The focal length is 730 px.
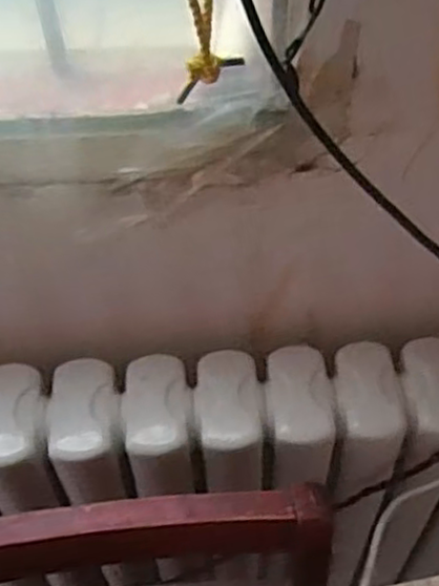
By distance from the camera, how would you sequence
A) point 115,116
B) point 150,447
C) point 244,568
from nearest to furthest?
point 115,116
point 150,447
point 244,568

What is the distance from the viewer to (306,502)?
1.635ft

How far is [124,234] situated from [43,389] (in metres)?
0.15

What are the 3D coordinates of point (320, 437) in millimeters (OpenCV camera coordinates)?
(83, 118, 586)

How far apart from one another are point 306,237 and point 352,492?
0.24m

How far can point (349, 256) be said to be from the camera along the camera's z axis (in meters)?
0.59

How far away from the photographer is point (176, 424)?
587mm

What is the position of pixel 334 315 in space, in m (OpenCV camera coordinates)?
(0.102, 0.020, 0.645)

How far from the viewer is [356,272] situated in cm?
60.1

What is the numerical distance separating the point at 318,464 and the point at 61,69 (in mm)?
356

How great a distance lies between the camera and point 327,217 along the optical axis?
552mm

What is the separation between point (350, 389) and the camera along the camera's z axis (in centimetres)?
60.4

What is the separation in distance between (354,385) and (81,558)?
0.38 m

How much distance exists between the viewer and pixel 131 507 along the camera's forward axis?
19.75 inches

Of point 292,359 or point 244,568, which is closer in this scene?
point 292,359

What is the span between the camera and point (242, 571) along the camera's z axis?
811 millimetres

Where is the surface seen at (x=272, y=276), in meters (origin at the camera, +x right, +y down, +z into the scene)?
(0.045, -0.013, 0.617)

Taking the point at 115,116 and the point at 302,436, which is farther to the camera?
the point at 302,436

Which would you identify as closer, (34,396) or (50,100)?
(50,100)

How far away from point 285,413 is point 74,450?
171 millimetres

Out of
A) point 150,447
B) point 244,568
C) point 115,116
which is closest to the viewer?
point 115,116

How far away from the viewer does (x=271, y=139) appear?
1.641 ft

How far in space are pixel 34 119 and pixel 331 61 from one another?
0.614 feet
